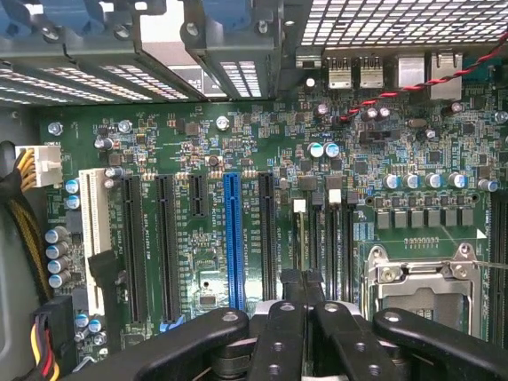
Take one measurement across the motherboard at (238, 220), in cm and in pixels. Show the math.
Physical span ≈ 27.0 cm
Opposite edges: (57, 231), (491, 207)
Span in pixels = √((491 − 57)² + (231 − 207)²) = 435 px
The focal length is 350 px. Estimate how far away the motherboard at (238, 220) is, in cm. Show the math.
Distance from the camera = focal length × physical span ÷ span in pixels = 350 × 27.0 ÷ 435 = 21.7 cm
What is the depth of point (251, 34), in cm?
10.2
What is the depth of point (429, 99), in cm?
18.8
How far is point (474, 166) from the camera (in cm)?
21.8
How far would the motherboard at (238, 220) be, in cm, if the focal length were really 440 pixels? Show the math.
Distance from the camera = focal length × physical span ÷ span in pixels = 440 × 27.0 ÷ 435 = 27.3 cm
